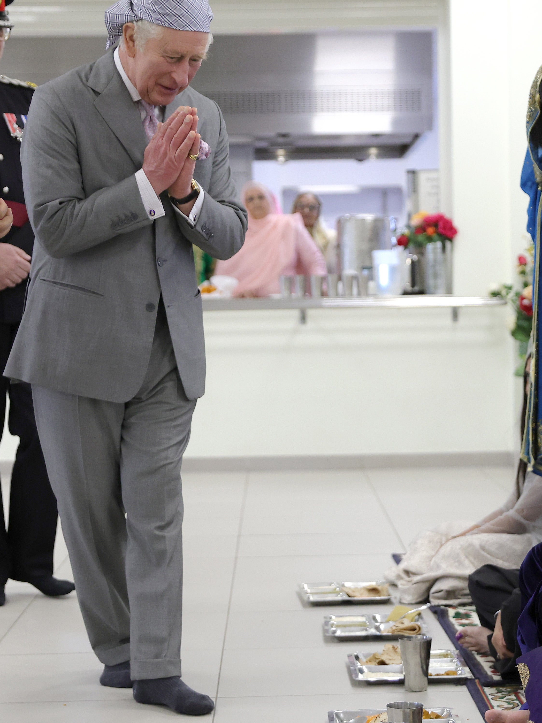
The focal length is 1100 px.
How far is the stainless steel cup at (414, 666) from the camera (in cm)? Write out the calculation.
Edges: (414, 635), (414, 691)
True size: about 12.4 cm
Size in pixels = 691 - 635 = 56 px
Distance from the camera = focal length * true size / size in pixels = 1100 * 12.4 / 56 = 243.6 cm
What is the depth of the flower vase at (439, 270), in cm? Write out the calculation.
Edges: (437, 241), (436, 294)
True size: about 28.2 cm
Size in pixels = sqrt((437 - 436)^2 + (294 - 241)^2) = 53 px
Distance from the camera = focal length * true size / size in pixels = 1100 * 28.2 / 53 = 585.3 cm
